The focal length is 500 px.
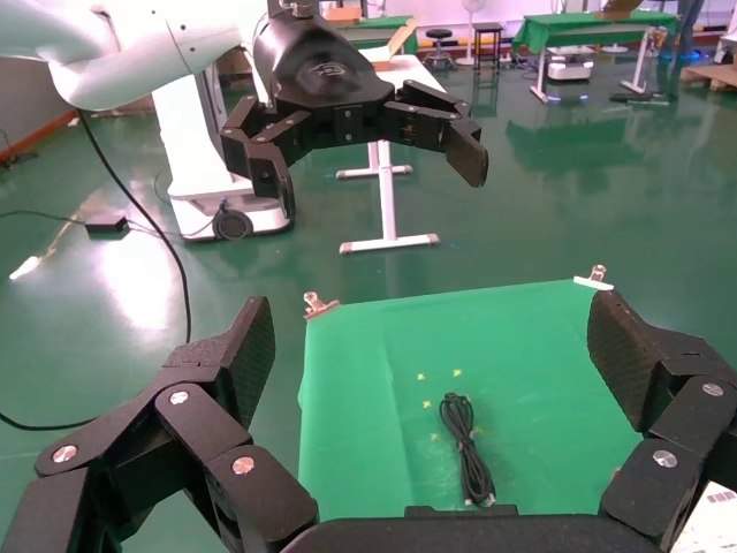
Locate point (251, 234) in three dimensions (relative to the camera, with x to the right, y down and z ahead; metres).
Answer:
(-0.299, -0.108, 1.317)

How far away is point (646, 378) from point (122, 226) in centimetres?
144.9

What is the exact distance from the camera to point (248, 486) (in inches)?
3.09

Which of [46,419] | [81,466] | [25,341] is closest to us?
[81,466]

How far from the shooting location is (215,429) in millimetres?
92

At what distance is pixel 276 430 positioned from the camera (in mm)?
741

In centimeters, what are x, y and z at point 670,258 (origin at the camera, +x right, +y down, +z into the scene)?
(68.7, -4.1, 109.6)

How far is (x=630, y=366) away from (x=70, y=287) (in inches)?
48.31

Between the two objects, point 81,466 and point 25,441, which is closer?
point 81,466

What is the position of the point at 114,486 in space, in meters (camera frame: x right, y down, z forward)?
(-0.046, 0.038, 0.092)

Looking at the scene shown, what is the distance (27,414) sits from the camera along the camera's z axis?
80.3 centimetres

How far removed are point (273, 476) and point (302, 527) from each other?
0.036 ft

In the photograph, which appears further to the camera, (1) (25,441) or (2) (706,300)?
(2) (706,300)

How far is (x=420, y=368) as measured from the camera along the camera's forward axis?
0.665 metres

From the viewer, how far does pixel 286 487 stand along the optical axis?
7.8cm

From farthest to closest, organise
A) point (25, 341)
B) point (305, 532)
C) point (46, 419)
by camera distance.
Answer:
point (25, 341), point (46, 419), point (305, 532)

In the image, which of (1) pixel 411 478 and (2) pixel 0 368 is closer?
(1) pixel 411 478

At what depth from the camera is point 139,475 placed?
0.096m

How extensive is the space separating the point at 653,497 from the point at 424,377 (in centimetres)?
59.1

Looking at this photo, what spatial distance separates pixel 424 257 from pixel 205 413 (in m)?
1.086

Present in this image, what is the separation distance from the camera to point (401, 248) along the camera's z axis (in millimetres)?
1216

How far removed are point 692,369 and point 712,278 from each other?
3.703 ft

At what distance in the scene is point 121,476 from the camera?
9.3 cm
